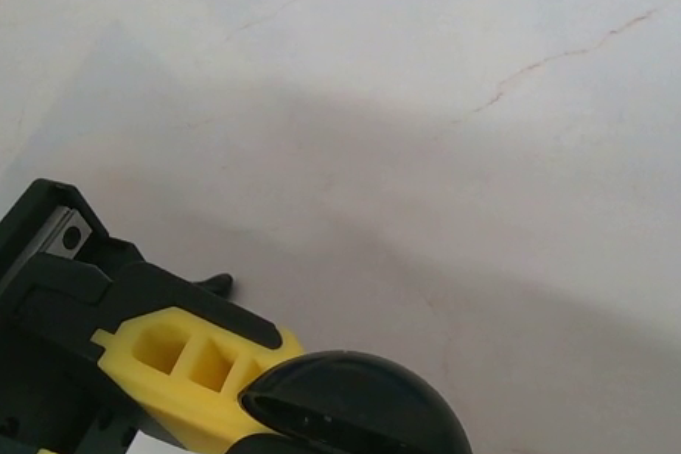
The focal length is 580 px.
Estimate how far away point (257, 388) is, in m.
0.109
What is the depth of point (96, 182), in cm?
35.6
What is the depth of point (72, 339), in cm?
12.4
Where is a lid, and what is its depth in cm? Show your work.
Pixel: (351, 403)
Edges: (268, 371), (470, 449)
Apparent span = √((470 − 268)² + (449 − 371)²) = 217 px
Real span ≈ 4.0 cm
Depth = focal length × real span / apparent span = 580 × 4.0 / 217 = 10.7 cm
